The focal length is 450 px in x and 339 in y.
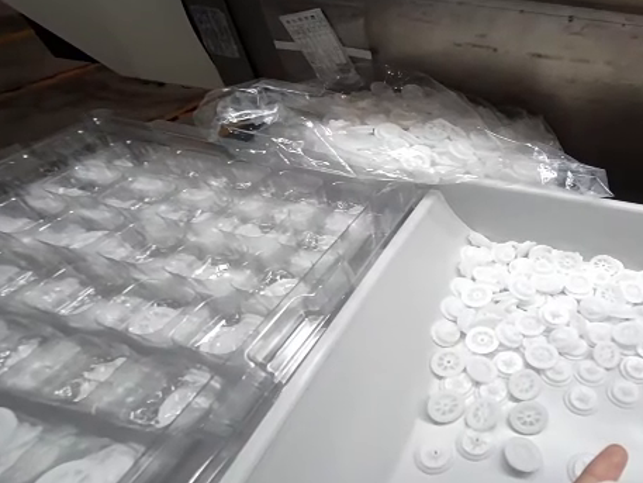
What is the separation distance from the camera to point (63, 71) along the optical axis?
251.4cm

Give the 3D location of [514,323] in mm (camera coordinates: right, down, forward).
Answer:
(157, 96, 366)

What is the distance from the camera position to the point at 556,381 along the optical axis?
332 millimetres

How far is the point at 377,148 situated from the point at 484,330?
231 mm

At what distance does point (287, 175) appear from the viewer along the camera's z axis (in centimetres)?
43.6

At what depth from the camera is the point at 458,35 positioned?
42.9cm

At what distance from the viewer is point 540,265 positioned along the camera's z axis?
39.4 cm

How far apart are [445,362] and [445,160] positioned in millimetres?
228

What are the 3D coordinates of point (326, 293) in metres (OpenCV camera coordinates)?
(0.006, 0.048, 0.348)

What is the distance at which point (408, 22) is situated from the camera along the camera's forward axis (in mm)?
443

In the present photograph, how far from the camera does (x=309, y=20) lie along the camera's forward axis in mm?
492

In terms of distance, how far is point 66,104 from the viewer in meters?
2.432

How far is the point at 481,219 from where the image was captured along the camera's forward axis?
1.404ft

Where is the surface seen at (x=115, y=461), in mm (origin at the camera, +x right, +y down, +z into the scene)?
(-85, 134, 279)
